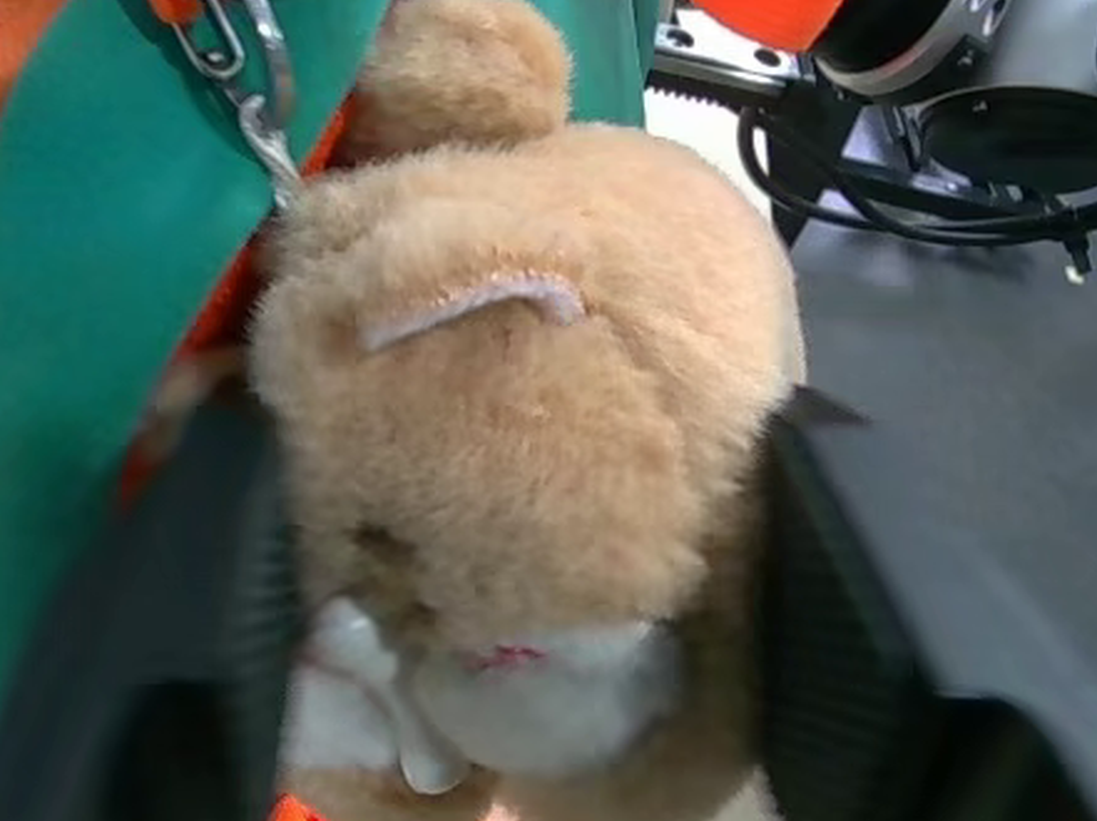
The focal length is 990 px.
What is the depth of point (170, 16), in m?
0.080
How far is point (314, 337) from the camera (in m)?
0.082
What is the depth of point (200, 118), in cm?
8.1
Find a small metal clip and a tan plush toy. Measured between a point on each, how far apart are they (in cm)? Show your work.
Small metal clip: pixel (267, 38), depth ≈ 8.0 cm
Tan plush toy: pixel (526, 501), depth ≈ 7.4 cm
Gap across the image ≈ 4.2 cm
Depth gap = 8.0 − 7.4 = 0.6 cm
Distance = √(gap across the image² + depth gap²) = √(4.2² + 0.6²) = 4.2 cm
